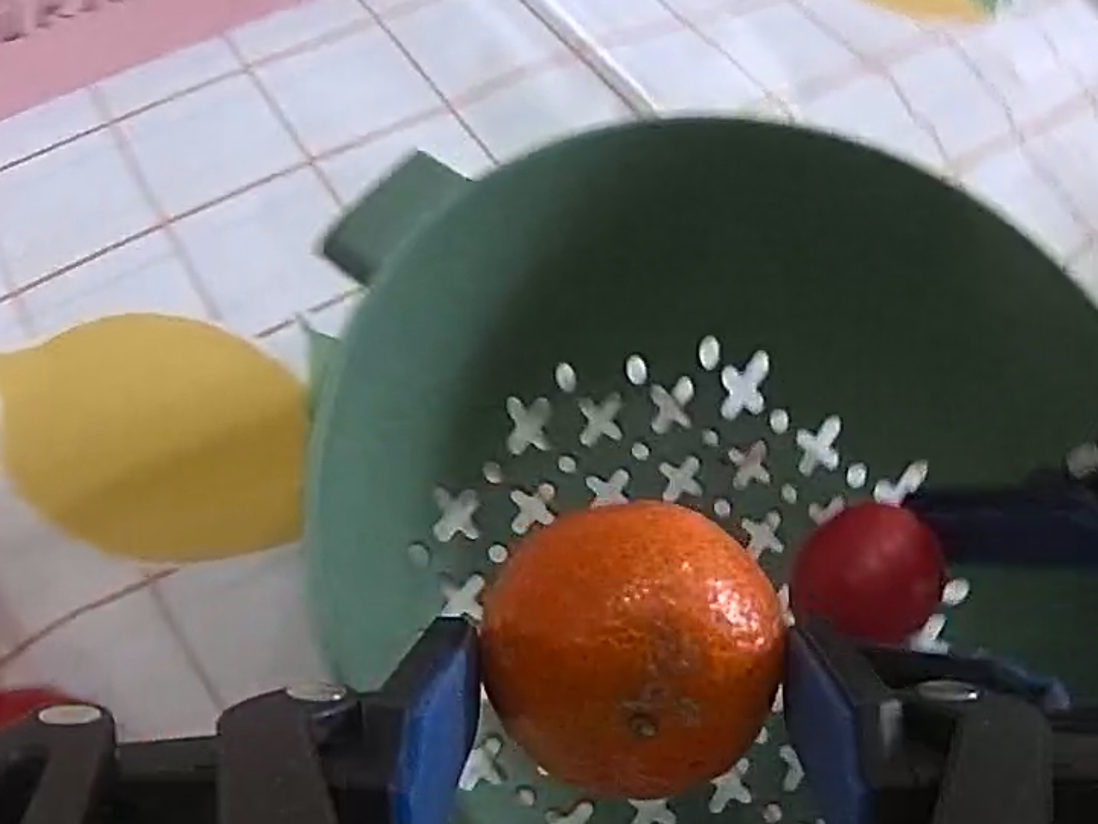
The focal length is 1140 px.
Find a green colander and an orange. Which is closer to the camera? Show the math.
Green colander: at (1034, 335), depth: about 28.2 cm
Orange: at (634, 648), depth: about 14.1 cm
Comparison: 14.1 < 28.2
Closer: orange
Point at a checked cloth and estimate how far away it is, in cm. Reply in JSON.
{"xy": [714, 0], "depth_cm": 41.6}
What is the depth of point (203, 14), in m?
0.37
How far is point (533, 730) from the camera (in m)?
0.15
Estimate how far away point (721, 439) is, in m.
0.32
